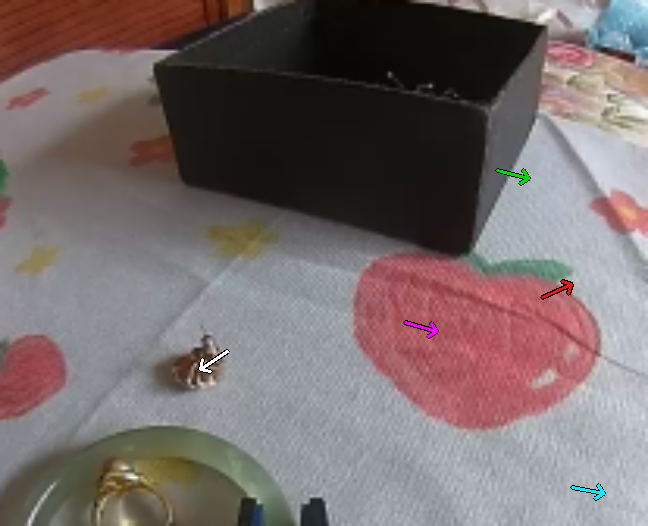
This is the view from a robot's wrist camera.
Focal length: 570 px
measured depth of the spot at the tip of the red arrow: 18.4 centimeters
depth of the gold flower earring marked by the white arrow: 15.3 centimeters
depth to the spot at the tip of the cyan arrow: 12.3 centimeters
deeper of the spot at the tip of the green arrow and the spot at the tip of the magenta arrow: the spot at the tip of the green arrow
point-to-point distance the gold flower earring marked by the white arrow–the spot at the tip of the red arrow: 12.6 centimeters
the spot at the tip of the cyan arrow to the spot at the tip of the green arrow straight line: 15.0 centimeters
